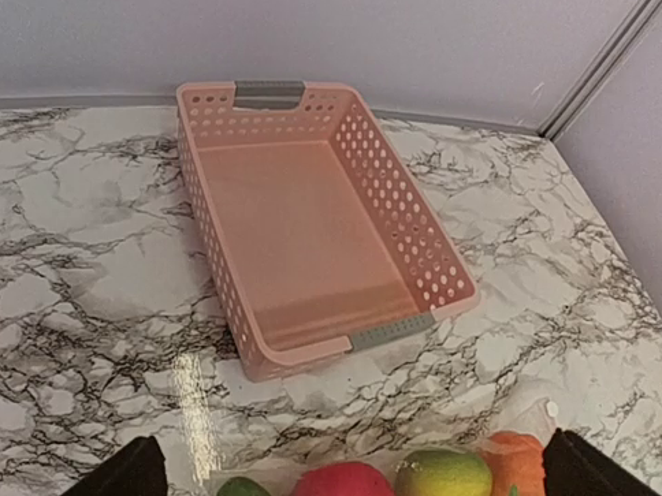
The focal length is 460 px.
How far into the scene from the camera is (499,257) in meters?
0.56

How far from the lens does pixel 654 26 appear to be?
606mm

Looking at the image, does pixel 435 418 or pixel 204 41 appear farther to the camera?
pixel 204 41

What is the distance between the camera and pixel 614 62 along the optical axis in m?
0.69

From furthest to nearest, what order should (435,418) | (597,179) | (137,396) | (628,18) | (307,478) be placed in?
(597,179)
(628,18)
(435,418)
(137,396)
(307,478)

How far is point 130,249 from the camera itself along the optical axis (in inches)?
15.66

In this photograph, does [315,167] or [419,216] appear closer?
[419,216]

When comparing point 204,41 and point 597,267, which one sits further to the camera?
point 597,267

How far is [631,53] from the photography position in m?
0.66

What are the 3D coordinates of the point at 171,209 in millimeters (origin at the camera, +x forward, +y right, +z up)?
(438, -157, 37)

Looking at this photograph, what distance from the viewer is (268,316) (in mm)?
404

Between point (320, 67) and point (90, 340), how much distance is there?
1.452 ft

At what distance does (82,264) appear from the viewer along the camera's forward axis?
0.37 meters

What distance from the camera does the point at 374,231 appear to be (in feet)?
1.66

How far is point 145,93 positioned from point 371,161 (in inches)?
11.83

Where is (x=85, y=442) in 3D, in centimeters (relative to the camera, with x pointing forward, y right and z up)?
(29.2, -18.3, -14.6)

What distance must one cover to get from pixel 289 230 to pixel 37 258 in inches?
9.77

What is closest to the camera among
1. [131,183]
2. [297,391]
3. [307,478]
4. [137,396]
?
[307,478]

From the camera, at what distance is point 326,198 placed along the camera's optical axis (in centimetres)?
51.2

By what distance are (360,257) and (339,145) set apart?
15.0 cm

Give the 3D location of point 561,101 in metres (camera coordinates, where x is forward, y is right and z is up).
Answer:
(0.788, 0.445, 0.281)

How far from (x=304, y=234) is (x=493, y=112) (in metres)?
0.48

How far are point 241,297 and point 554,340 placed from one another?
0.39 meters
